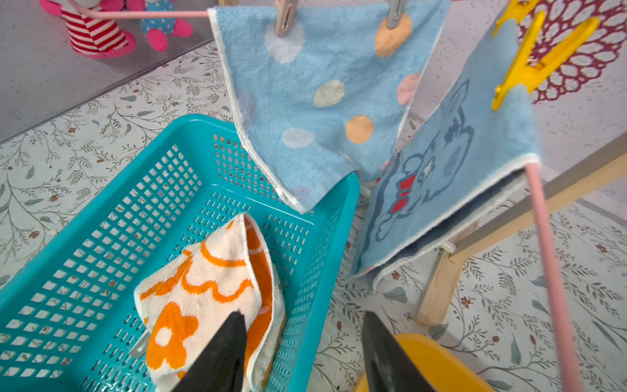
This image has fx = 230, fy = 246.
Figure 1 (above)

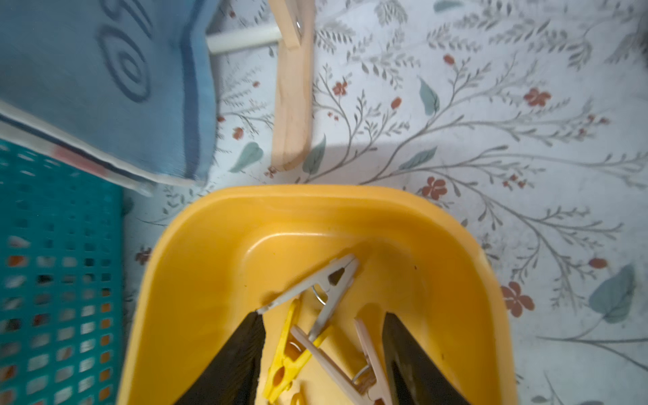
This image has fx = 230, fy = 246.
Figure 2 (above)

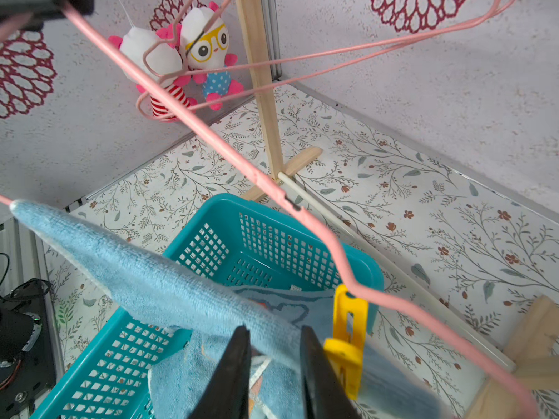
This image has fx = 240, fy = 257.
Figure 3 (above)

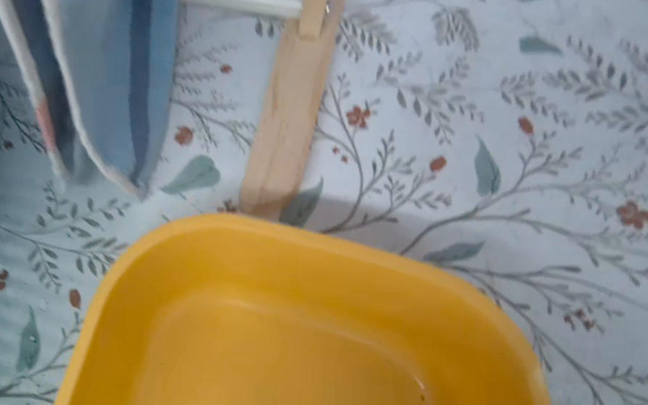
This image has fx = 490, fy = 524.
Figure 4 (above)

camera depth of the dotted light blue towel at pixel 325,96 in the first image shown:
0.306 m
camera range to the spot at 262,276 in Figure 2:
0.168 m
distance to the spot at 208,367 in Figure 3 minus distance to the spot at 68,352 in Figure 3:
-0.113 m
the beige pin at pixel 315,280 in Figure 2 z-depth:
0.148 m
